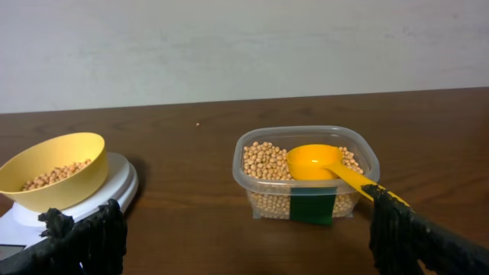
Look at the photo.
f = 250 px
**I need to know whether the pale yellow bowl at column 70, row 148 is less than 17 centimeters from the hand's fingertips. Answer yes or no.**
No

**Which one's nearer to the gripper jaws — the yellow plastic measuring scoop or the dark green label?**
The dark green label

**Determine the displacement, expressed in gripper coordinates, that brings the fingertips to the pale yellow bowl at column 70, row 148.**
Left by 24.8 centimeters, down by 9.2 centimeters, forward by 24.1 centimeters

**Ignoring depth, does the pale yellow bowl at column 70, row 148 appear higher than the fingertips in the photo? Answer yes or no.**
Yes

